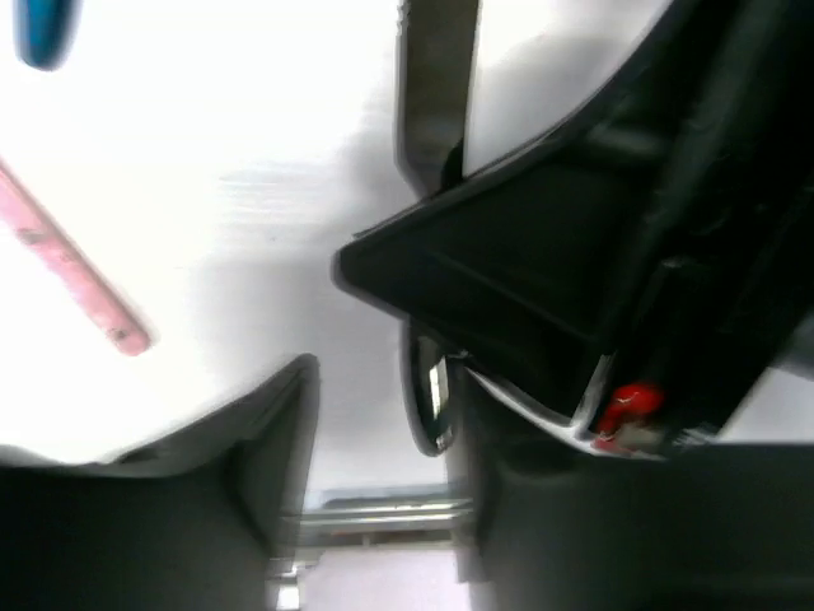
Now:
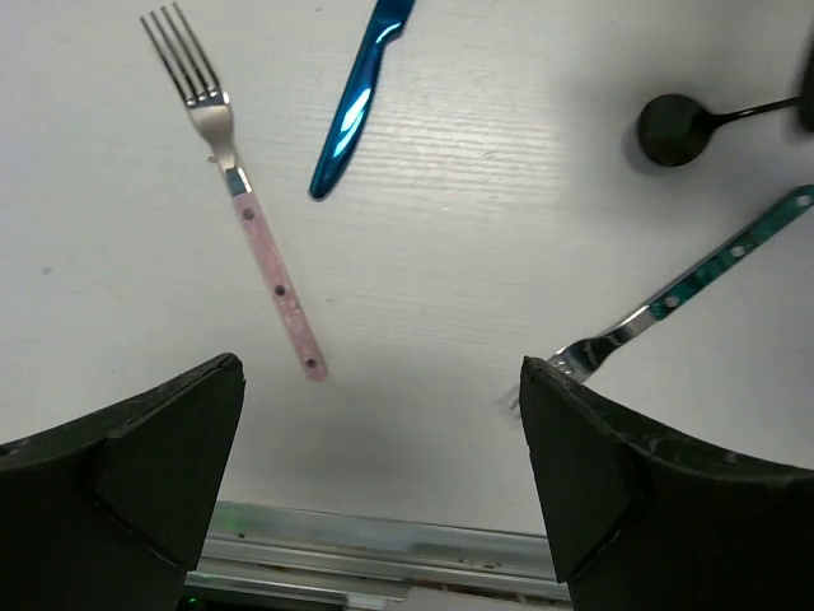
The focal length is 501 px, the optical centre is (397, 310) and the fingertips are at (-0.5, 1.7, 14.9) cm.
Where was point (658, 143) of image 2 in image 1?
out of view
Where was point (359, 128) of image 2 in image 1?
out of view
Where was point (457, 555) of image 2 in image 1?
[378, 505]
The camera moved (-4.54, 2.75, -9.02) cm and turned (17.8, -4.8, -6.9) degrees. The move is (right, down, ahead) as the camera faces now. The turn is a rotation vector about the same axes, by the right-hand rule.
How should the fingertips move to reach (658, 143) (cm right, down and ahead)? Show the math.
Match in image 1: out of view, so can't triangulate
Depth by eye: about 26.0 cm
Right of the camera: about 13.7 cm
Down from the camera: about -8.8 cm
From the fingertips = (right, down, depth) - fingertips = (13.7, -8.8, 26.0) - (-0.5, 1.7, 14.9) = (14.2, -10.5, 11.1) cm
Between the fingers? no
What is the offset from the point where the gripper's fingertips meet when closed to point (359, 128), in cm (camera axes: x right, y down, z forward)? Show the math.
Match in image 1: out of view, so can't triangulate
Depth by eye: about 28.0 cm
Right of the camera = (x - centre x) * depth / focal length = (359 - 397) * 28.0 / 501 = -2.1 cm
Down from the camera = (y - centre y) * depth / focal length = (128 - 310) * 28.0 / 501 = -10.2 cm
From the fingertips = (right, down, depth) - fingertips = (-2.1, -10.2, 28.0) - (-0.5, 1.7, 14.9) = (-1.6, -11.9, 13.1) cm
Between the fingers? no
